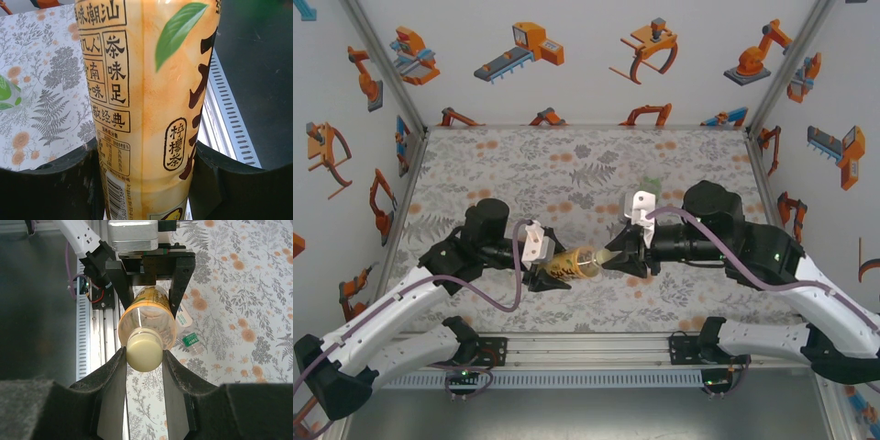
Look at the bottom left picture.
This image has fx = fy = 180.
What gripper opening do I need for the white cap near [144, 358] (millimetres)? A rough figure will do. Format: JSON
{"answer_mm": 28}
